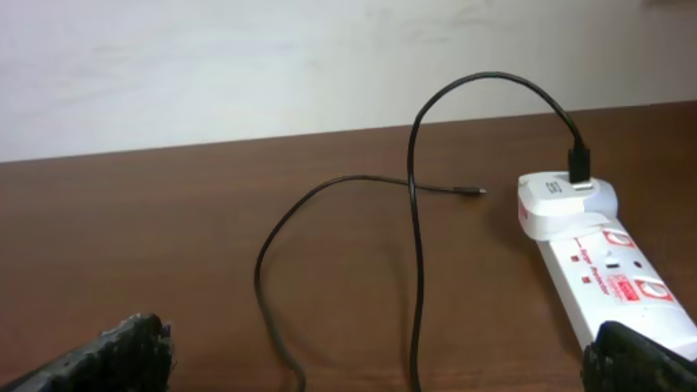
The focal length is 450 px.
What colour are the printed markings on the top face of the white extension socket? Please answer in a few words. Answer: Red markings.
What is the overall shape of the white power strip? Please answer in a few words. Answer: Long and rectangular.
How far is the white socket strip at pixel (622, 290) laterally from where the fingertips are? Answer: 6 inches to the right
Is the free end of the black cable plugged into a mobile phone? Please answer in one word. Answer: No.
